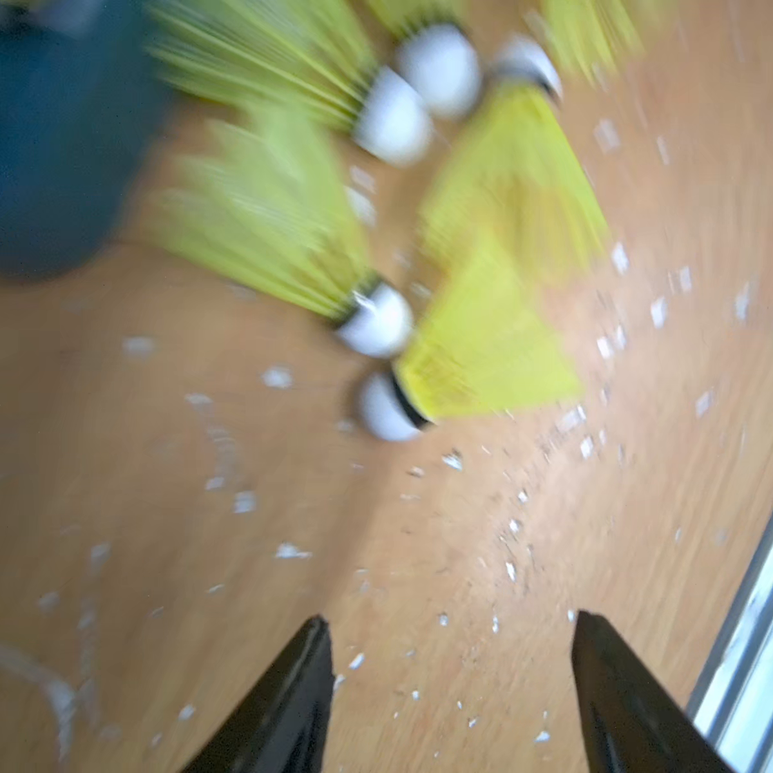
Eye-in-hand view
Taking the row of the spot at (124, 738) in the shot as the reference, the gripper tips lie above it.
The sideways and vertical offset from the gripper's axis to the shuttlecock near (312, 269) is 1.7 inches to the left and 2.2 inches up.
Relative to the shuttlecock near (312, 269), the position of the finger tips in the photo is lower.
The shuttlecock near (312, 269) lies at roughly 5.7 inches from the camera.
